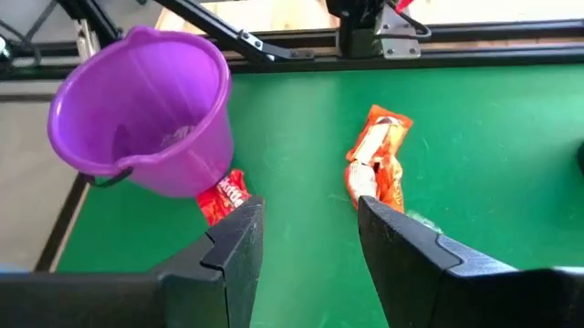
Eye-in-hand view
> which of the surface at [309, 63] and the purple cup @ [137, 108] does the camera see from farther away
The surface at [309, 63]
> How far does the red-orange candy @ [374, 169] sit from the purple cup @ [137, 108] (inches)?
11.2 inches
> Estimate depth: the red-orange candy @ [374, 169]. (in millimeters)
337 millimeters
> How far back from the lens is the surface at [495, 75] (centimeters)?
40.4 centimeters
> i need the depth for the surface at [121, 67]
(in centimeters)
31.5 centimeters
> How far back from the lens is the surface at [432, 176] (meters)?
0.342 meters
